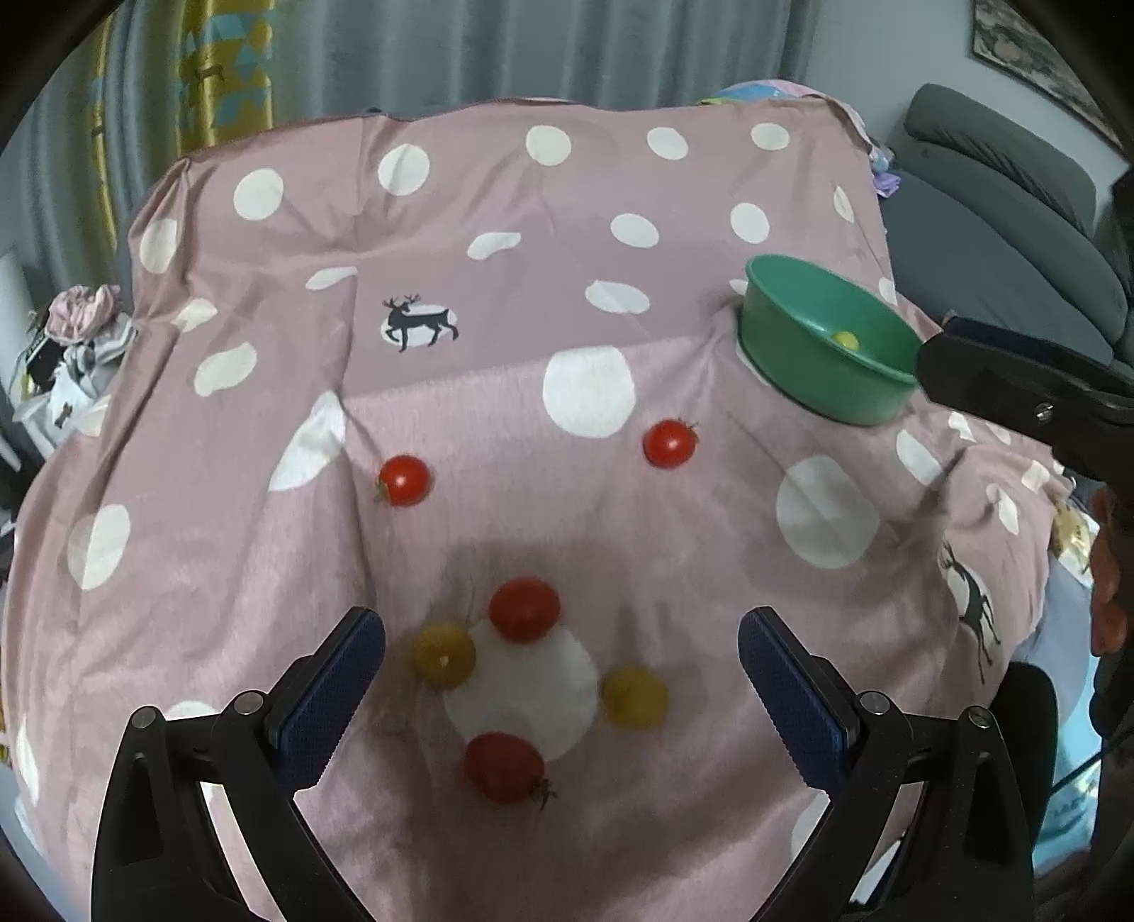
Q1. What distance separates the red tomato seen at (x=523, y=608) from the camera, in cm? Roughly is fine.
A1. ~18 cm

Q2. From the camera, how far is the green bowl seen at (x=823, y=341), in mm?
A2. ~264 mm

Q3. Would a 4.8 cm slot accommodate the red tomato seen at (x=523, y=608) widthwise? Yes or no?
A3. yes

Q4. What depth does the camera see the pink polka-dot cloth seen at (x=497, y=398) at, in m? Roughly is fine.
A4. ~0.27 m

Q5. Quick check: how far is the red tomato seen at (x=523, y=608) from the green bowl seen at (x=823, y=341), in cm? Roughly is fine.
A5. ~27 cm

